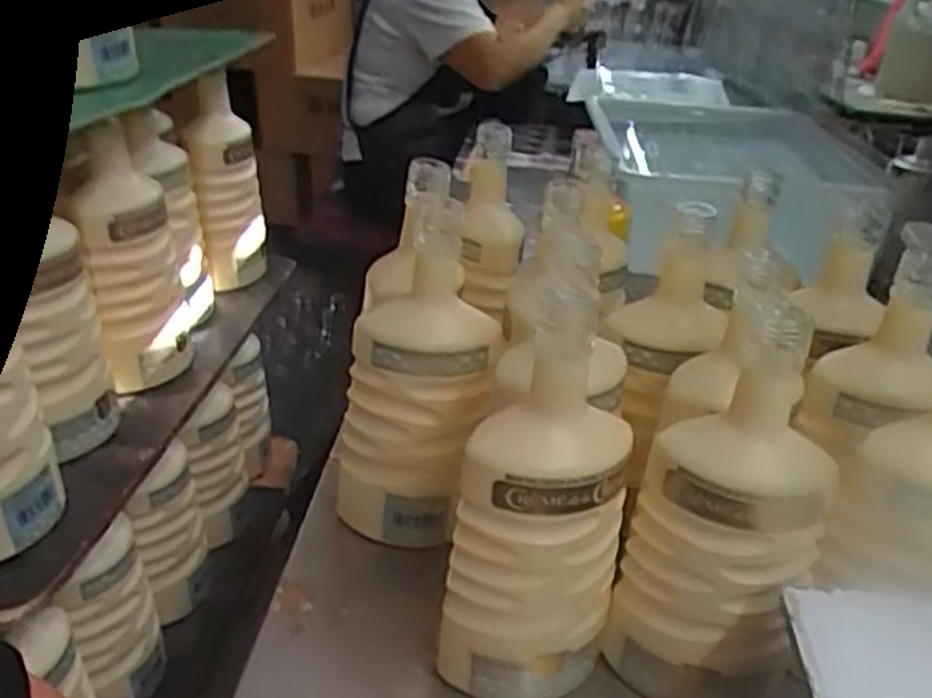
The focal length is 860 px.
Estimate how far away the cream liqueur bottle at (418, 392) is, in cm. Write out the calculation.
Edges: (452, 198), (387, 543)
Actual size ≈ 24.4 cm
Size in pixels = √((452 − 387)² + (543 − 198)²) = 351 px
Distance = focal length × actual size / size in pixels = 860 × 24.4 / 351 = 59.8 cm
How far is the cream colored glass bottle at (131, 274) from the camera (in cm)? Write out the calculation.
Edges: (96, 124), (161, 384)
Actual size ≈ 21.3 cm
Size in pixels = √((161 − 96)² + (384 − 124)²) = 268 px
Distance = focal length × actual size / size in pixels = 860 × 21.3 / 268 = 68.4 cm
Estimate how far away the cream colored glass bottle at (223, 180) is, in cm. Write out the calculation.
Edges: (204, 74), (248, 285)
Actual size ≈ 20.9 cm
Size in pixels = √((248 − 204)² + (285 − 74)²) = 216 px
Distance = focal length × actual size / size in pixels = 860 × 20.9 / 216 = 83.2 cm
